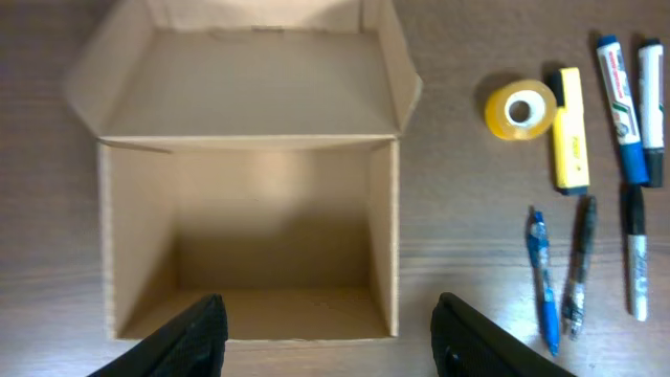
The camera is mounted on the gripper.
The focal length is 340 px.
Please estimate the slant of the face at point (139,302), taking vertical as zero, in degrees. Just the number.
1

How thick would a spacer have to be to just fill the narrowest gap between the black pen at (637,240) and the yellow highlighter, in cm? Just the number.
4.5

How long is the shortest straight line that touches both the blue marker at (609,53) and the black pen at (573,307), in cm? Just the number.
3.3

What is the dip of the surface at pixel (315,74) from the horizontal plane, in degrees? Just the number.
45

